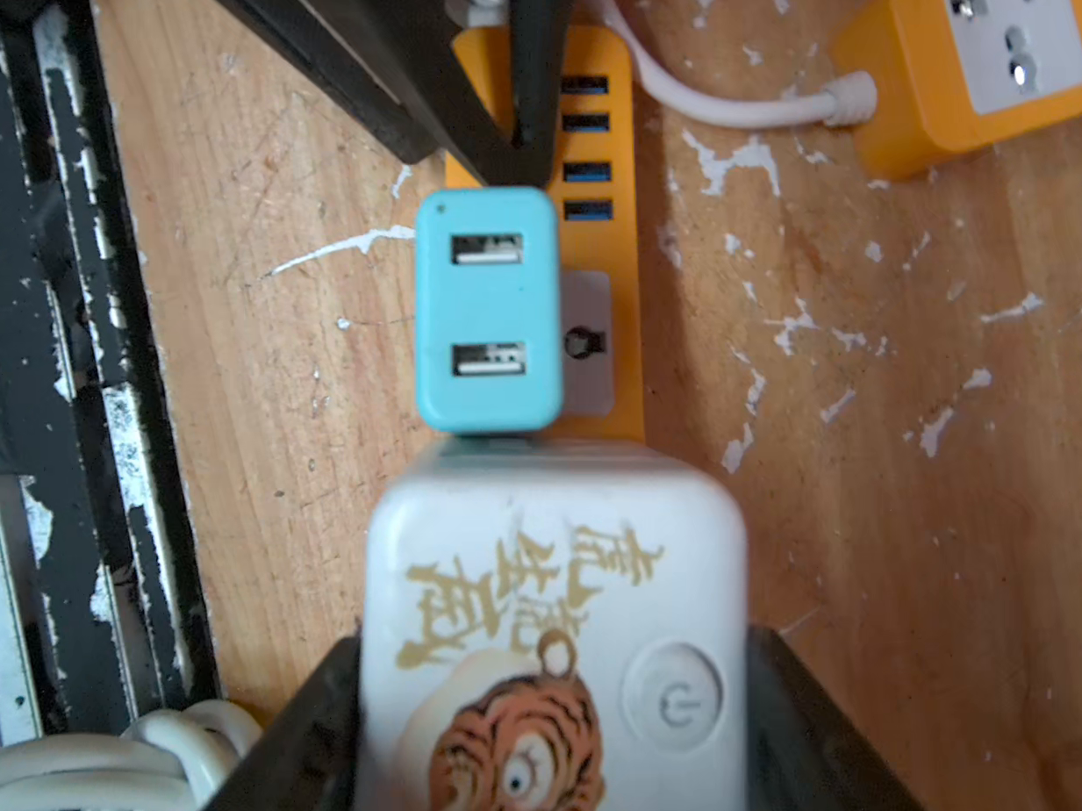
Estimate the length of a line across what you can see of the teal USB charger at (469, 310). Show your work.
Real size ≈ 2.4 cm
Edge pixels: (414, 312), (561, 309)
Size in pixels = √((561 - 414)² + (312 - 309)²) = 147 px
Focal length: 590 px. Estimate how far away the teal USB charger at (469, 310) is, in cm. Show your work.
Depth = focal length × real size / size in pixels = 590 × 2.4 / 147 = 9.6 cm
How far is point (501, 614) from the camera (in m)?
0.07
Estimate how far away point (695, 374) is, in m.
0.19
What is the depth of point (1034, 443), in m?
0.19
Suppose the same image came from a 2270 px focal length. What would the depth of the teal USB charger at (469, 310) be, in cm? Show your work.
Depth = focal length × real size / size in pixels = 2270 × 2.4 / 147 = 37.1 cm
